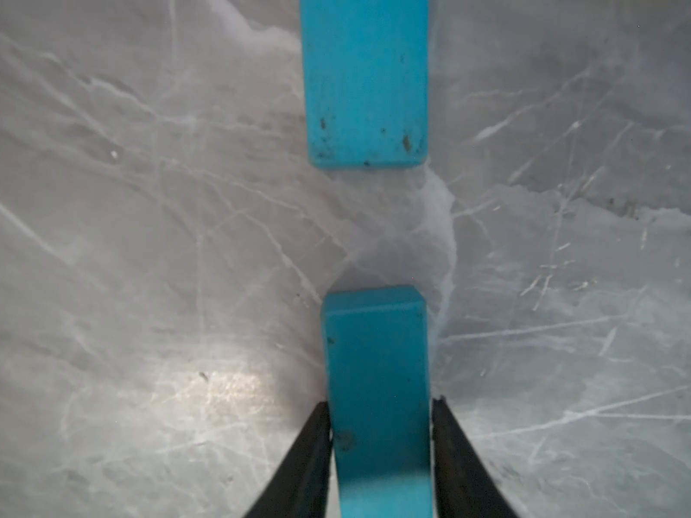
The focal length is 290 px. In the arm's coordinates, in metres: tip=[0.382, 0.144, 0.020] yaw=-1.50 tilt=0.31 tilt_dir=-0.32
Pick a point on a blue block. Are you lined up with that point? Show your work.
Blue block: pixel (372, 320)
Spot straight below the gripper: (384, 419)
Offset right in the image ≈ -0.005 m
Offset up in the image ≈ 0.035 m
Image right, in the arm's axes = (cos(yaw), sin(yaw)) = (cos(-1.50), sin(-1.50)) = (0.071, -0.997)
Image up, in the arm's axes = (-sin(yaw), cos(yaw)) = (0.997, 0.071)
Move = offset right × image right + offset up × image up = -0.005 × (0.071, -0.997) + 0.035 × (0.997, 0.071) = (0.035, 0.007) m
New position = tip + move = (0.382, 0.144) + (0.035, 0.007) = (0.417, 0.151) m
Length of the move = √(0.035² + 0.007²) = 0.036 m
Lined up (within 0.02 m)? 0.036 ≥ 0.02, so no
